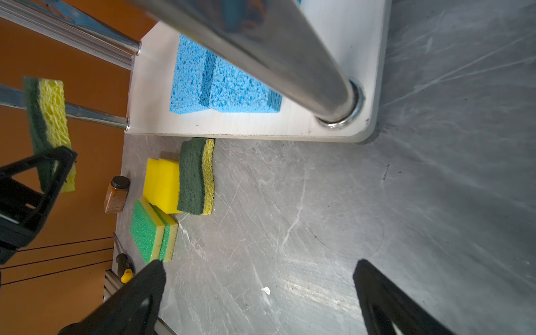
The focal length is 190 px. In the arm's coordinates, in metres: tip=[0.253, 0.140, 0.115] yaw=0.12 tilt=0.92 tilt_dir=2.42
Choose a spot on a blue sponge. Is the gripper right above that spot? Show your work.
Blue sponge: at (205, 88)
Going straight down, the gripper lands at: (334, 236)
Gap right in the image ≈ -0.099 m
Gap up in the image ≈ 0.141 m
Image right, in the arm's axes = (cos(yaw), sin(yaw)) = (cos(0.12), sin(0.12)) = (0.993, 0.120)
Image up, in the arm's axes = (-sin(yaw), cos(yaw)) = (-0.120, 0.993)
Move = gap right × image right + gap up × image up = -0.099 × (0.993, 0.120) + 0.141 × (-0.120, 0.993) = (-0.115, 0.128) m
Target = tip + move = (0.253, 0.140) + (-0.115, 0.128) = (0.138, 0.268) m
Distance to move = √((-0.115)² + 0.128²) = 0.172 m
Lined up (within 0.02 m)? 0.172 ≥ 0.02, so no
